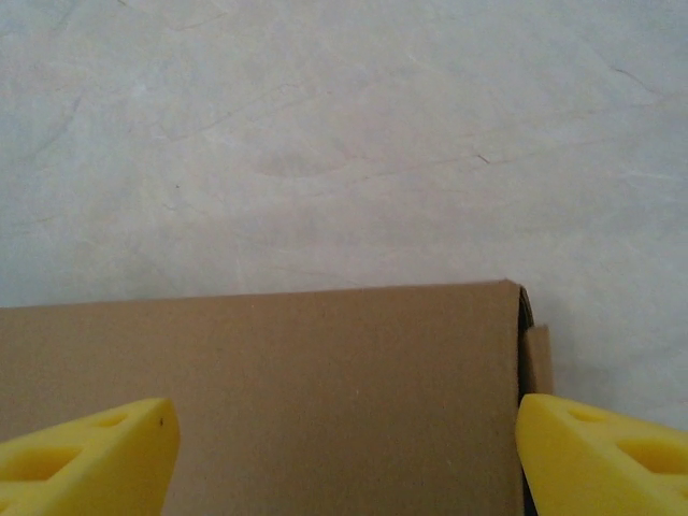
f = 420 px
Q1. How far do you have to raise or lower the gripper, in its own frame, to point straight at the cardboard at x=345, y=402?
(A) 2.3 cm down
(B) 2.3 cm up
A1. (A) 2.3 cm down

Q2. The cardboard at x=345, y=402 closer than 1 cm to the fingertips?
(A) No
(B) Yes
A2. (A) No

